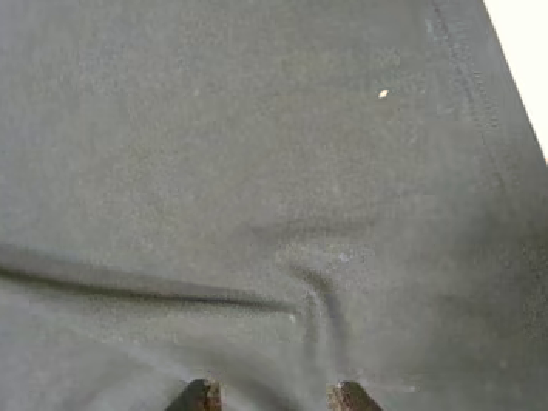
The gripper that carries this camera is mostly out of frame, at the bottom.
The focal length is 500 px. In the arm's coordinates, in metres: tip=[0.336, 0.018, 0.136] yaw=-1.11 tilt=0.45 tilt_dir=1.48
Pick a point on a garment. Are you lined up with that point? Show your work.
Garment: at (164, 169)
Spot straight below the gripper: (395, 242)
Error right in the image ≈ -0.124 m
Error up in the image ≈ 0.028 m
Image right, in the arm's axes = (cos(yaw), sin(yaw)) = (cos(-1.11), sin(-1.11)) = (0.445, -0.896)
Image up, in the arm's axes = (-sin(yaw), cos(yaw)) = (0.896, 0.445)
Move = error right × image right + error up × image up = -0.124 × (0.445, -0.896) + 0.028 × (0.896, 0.445) = (-0.030, 0.124) m
Target = tip + move = (0.336, 0.018) + (-0.030, 0.124) = (0.306, 0.142) m
Distance to move = √((-0.030)² + 0.124²) = 0.128 m
Lined up (within 0.02 m)? 0.128 ≥ 0.02, so no
